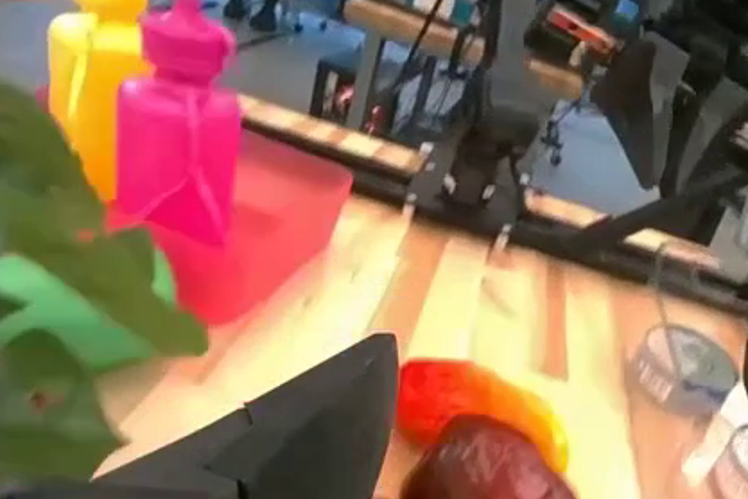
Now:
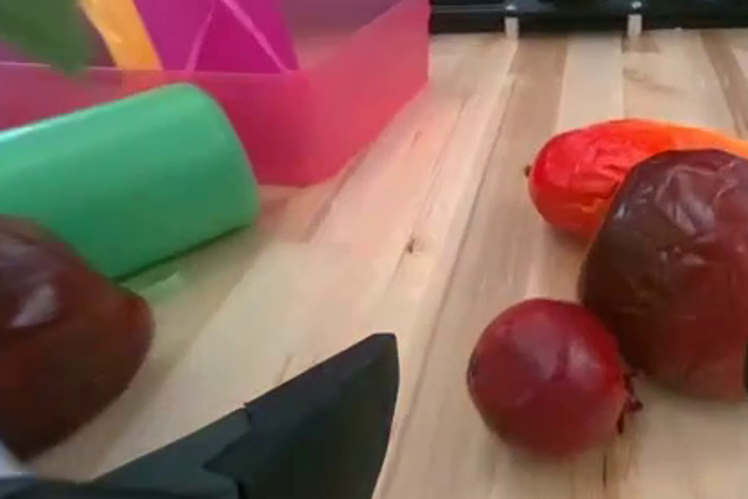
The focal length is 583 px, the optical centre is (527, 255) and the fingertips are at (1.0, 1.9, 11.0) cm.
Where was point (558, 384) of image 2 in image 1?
out of view
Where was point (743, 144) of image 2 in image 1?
[531, 410]
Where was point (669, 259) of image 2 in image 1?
[461, 495]
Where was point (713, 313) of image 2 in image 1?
out of view
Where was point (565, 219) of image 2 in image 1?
[406, 423]
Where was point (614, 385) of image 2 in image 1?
out of view
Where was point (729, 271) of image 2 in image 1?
out of view
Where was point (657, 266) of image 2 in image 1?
[453, 497]
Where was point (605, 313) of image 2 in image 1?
out of view
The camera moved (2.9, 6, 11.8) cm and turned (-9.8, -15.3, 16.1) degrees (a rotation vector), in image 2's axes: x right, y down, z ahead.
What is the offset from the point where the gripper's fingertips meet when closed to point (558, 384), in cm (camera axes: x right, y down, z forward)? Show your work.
In image 1: out of view, so can't triangulate
Estimated depth ≈ 16.0 cm
Right of the camera = (x - centre x) × depth / focal length = (558 - 527) × 16.0 / 583 = 0.9 cm
Down from the camera = (y - centre y) × depth / focal length = (384 - 255) × 16.0 / 583 = 3.5 cm
Offset = (right, down, depth) - fingertips = (0.9, 3.5, 16.0) - (1.0, 1.9, 11.0) = (-0.1, 1.6, 5.0) cm
Between the fingers? no
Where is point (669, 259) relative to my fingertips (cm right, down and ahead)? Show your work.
In image 1: (461, 495)
Lens distortion: small
Corrected for the turn = (461, 495) rotated by (9.8, 15.3, -16.1) degrees = (669, 376)
Disparity in y = 376 - 259 = 117 px
Pixels from centre = 376 - 255 = 121 px
Depth = (focal length × move down - pixels from centre × move ahead) / disparity = (583 × 6 - 121 × 11.8) / 117 = (3498 - 1427.8) / 117 = 2070.2 / 117 = 17.7 cm
Right of the camera = (x - centre x) × depth / focal length = (669 - 527) × 17.7 / 583 = 4.3 cm
Down from the camera = (y - centre y) × depth / focal length = (259 - 255) × 17.7 / 583 = 0.1 cm
Offset = (right, down, depth) - fingertips = (4.3, 0.1, 17.7) - (1.0, 1.9, 11.0) = (3.3, -1.8, 6.7) cm
Between the fingers? no
